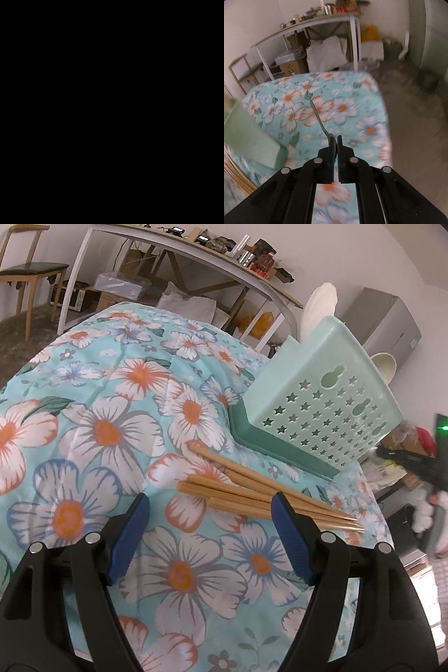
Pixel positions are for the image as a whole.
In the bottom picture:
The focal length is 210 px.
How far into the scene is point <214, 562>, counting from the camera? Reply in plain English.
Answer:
The camera sees point <214, 562> at a depth of 108mm.
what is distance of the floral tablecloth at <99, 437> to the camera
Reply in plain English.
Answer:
In this image, the depth of the floral tablecloth at <99, 437> is roughly 104mm.
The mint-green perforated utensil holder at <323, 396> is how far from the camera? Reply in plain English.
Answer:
The z-distance from the camera to the mint-green perforated utensil holder at <323, 396> is 168mm.
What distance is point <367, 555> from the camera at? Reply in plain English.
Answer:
Point <367, 555> appears at a camera distance of 65mm.
